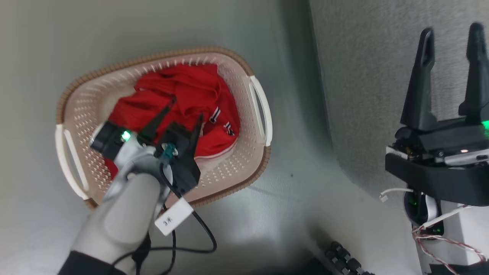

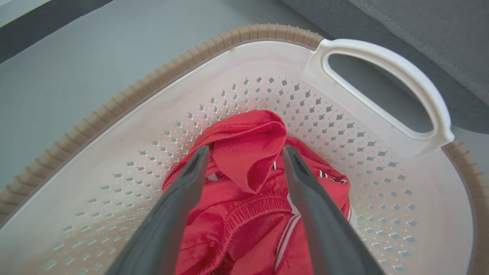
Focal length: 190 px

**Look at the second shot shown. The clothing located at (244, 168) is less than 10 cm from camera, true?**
No.

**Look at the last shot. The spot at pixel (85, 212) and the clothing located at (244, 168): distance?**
Approx. 13.4 cm.

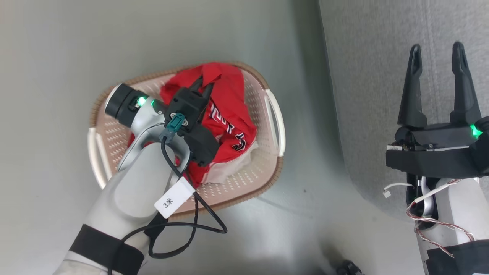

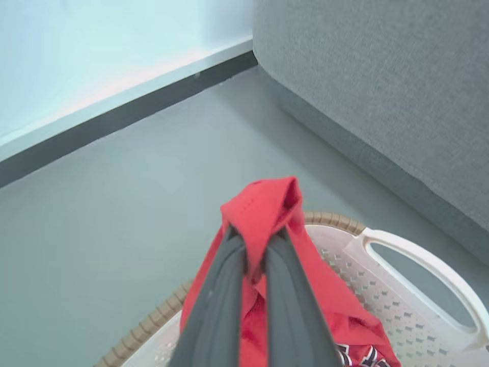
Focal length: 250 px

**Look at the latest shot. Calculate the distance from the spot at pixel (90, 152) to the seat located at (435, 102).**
Approx. 48.9 cm.

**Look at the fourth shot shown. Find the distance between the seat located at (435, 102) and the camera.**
Approx. 22.7 cm.

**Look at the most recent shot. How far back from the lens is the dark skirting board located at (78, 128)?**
Approx. 39.0 cm.

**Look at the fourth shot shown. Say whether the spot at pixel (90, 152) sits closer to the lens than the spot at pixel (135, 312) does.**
No.

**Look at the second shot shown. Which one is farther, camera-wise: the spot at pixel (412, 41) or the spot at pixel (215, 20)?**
The spot at pixel (215, 20).

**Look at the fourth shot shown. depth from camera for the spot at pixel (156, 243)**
Approx. 35.0 cm.

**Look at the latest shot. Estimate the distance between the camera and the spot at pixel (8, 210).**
Approx. 35.9 cm.

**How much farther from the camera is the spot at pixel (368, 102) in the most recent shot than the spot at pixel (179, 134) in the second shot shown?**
9.8 cm.

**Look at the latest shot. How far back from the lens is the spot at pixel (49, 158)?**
Approx. 38.9 cm.

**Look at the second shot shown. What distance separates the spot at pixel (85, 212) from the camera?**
Approx. 13.9 cm.

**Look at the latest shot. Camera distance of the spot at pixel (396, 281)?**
Approx. 20.4 cm.

